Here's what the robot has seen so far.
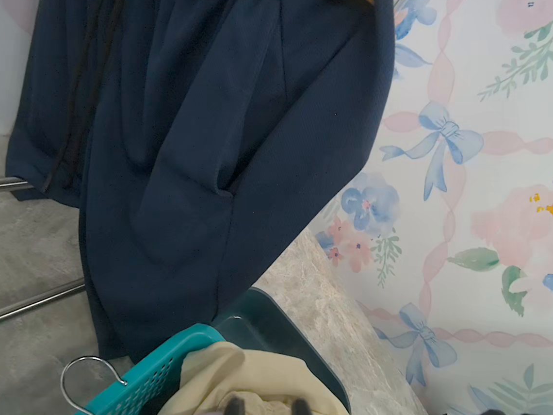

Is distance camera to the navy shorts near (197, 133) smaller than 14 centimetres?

no

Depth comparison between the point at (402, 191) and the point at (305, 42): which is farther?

point at (402, 191)

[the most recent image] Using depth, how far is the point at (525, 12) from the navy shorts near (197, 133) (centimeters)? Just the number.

66.0

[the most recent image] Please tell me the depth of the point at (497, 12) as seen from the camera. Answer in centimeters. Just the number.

61.6

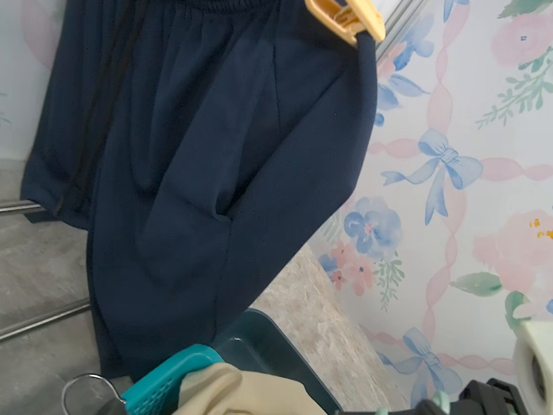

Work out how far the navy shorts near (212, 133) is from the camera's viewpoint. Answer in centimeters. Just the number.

25.1

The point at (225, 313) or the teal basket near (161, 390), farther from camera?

teal basket near (161, 390)

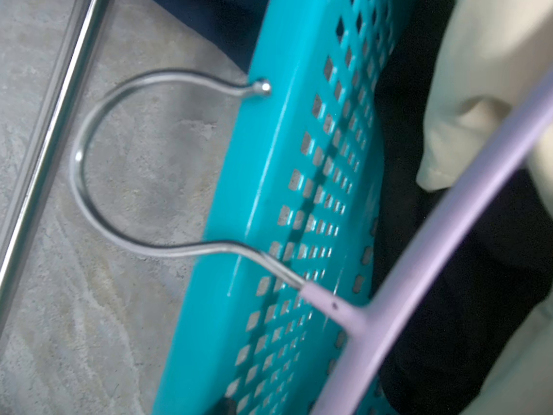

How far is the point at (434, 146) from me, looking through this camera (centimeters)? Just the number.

10.0

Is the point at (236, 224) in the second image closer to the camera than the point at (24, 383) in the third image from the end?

yes

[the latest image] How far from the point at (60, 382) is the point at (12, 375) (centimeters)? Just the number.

3.8

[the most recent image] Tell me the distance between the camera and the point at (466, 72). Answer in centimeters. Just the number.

8.6

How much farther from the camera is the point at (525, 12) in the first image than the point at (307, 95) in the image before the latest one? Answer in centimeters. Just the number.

36.5

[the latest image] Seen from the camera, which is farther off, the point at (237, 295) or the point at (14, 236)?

point at (14, 236)

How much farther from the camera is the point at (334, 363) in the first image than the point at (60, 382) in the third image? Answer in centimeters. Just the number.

38.4

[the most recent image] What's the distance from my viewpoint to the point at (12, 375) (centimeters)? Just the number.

21.2

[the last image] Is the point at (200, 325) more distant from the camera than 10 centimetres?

no

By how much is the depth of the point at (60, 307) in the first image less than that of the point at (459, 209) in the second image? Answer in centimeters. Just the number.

28.3

